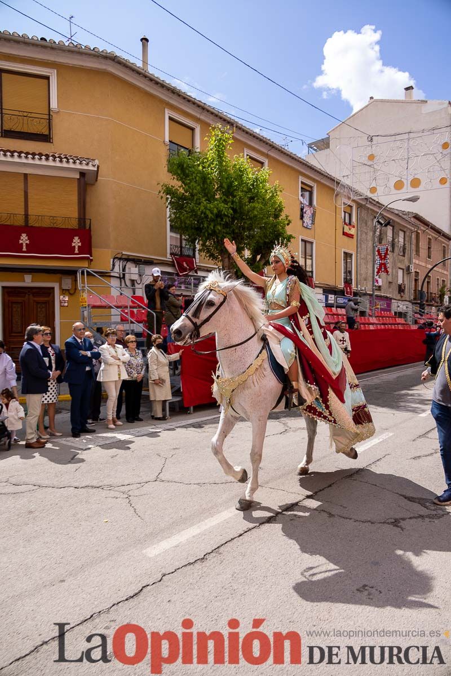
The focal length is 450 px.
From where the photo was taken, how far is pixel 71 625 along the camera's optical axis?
269 cm

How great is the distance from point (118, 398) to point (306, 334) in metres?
5.84

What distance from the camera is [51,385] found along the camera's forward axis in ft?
25.5

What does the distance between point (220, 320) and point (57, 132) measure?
14.7 meters

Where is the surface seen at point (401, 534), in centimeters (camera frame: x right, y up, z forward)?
(148, -166, 379)

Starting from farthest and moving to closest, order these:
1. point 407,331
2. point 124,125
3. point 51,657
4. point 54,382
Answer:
point 407,331 → point 124,125 → point 54,382 → point 51,657

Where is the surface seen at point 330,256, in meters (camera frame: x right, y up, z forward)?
(6.74, 5.26, 28.80)

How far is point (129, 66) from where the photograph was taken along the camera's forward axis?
53.2 ft

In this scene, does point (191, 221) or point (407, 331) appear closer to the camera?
point (191, 221)

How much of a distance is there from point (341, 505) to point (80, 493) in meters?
2.73

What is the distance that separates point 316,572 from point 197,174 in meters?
12.8

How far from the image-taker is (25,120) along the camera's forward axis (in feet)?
50.8

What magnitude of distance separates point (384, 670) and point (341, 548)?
1169 mm

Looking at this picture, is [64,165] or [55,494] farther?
[64,165]

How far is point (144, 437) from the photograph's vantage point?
7.39 m

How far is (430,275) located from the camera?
138ft

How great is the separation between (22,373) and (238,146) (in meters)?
17.8

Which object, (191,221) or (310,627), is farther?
(191,221)

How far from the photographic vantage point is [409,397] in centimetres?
1116

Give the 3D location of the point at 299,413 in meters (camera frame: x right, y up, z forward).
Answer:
(1.55, -1.58, 9.45)

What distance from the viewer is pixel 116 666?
2395 millimetres

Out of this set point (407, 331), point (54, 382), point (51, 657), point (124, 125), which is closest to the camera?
point (51, 657)

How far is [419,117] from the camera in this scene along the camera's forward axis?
32375mm
